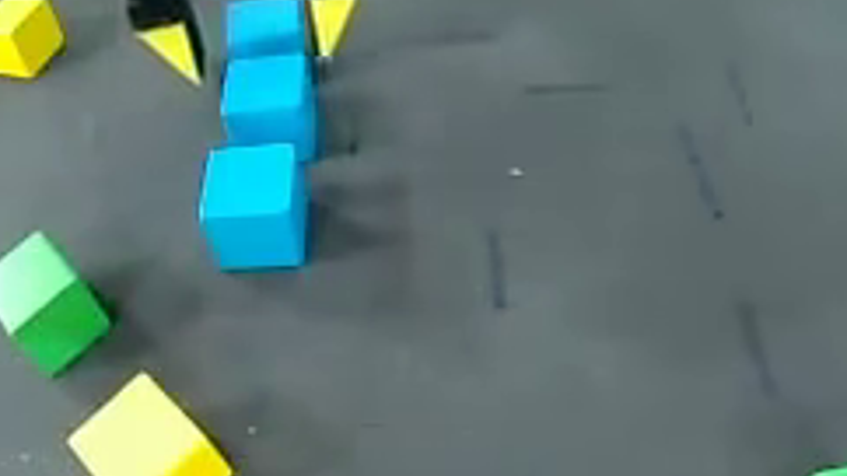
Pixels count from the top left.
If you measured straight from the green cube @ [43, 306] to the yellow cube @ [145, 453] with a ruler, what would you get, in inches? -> 2.6
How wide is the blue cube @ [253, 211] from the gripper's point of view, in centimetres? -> 3.4
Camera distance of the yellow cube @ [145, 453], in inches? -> 7.2
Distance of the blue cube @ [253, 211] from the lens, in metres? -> 0.229
